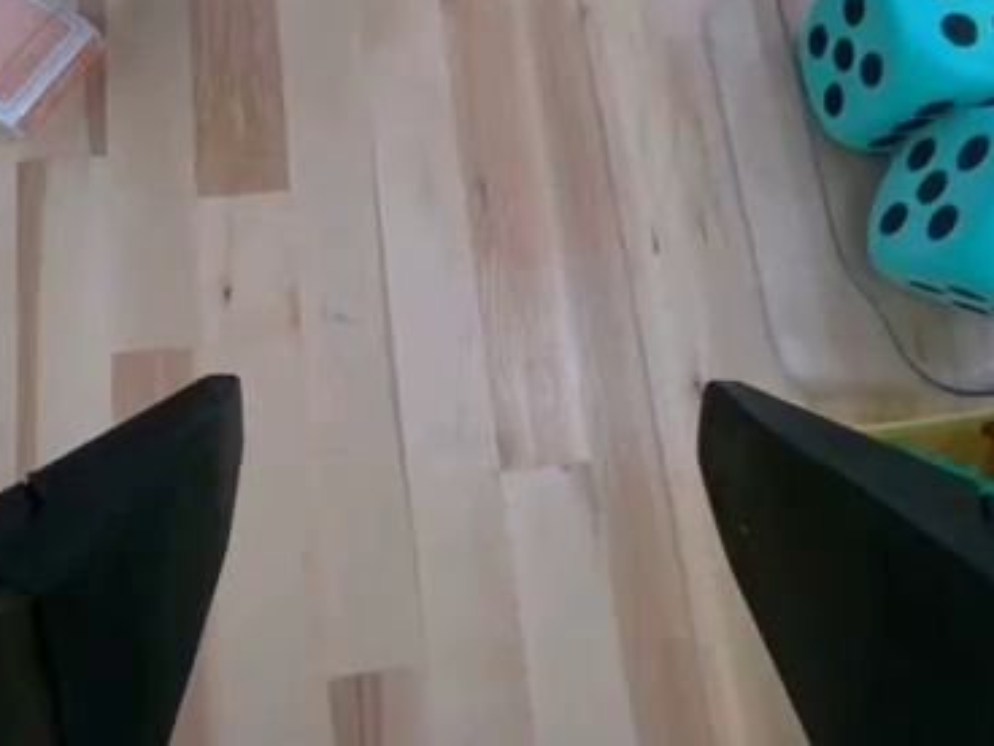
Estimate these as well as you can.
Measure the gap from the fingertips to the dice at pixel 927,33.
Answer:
38.5 centimeters, roughly.
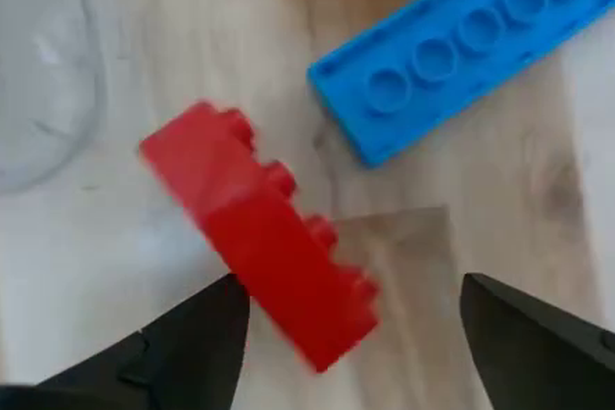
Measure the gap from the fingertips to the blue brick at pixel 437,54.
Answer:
6.7 centimeters, roughly.
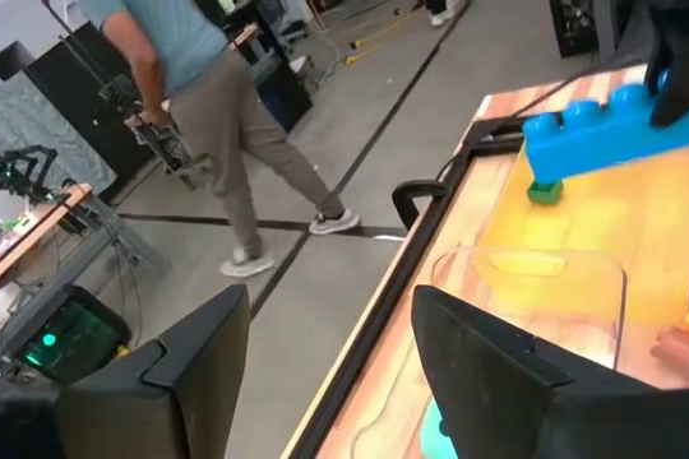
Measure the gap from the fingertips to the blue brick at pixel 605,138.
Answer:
35.4 centimeters, roughly.
